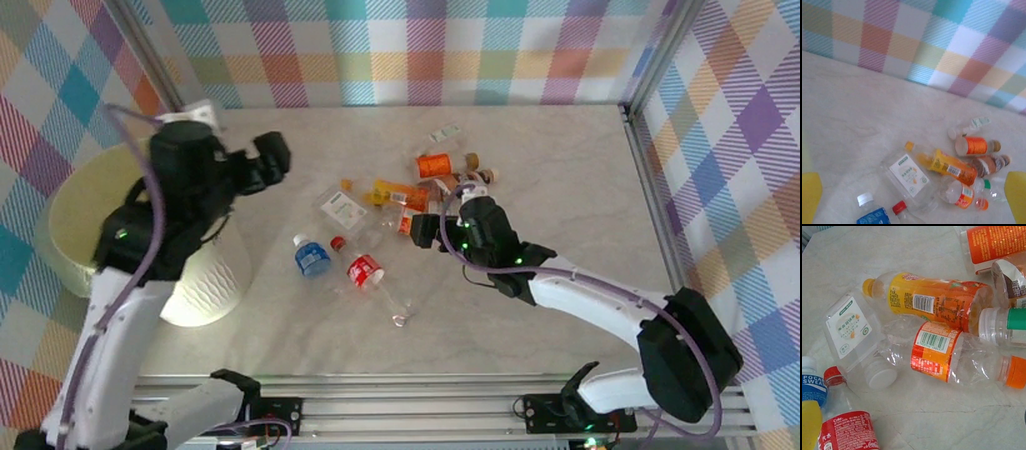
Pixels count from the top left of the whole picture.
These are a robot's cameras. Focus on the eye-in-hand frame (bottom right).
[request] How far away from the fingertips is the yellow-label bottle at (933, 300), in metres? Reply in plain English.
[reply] From the end effector fingertips to the yellow-label bottle at (933, 300) it is 0.160 m.
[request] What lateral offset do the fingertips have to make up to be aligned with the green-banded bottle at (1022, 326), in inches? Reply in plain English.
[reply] Centering the tool tip on the green-banded bottle at (1022, 326) calls for a sideways translation of 3.6 in right.
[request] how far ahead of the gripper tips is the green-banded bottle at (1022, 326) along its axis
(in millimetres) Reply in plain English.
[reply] For the fingertips to be even with the green-banded bottle at (1022, 326), the arm must advance 104 mm.
